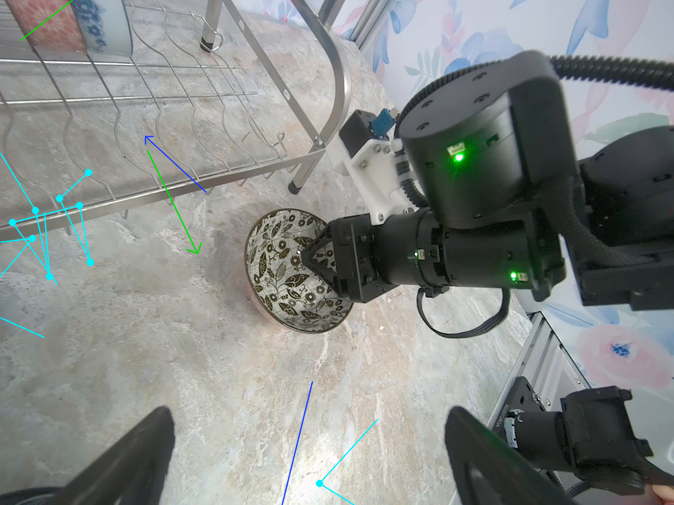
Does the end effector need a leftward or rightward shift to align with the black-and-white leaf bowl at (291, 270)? Left
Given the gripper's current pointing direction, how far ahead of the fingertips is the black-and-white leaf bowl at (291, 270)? 8.4 in
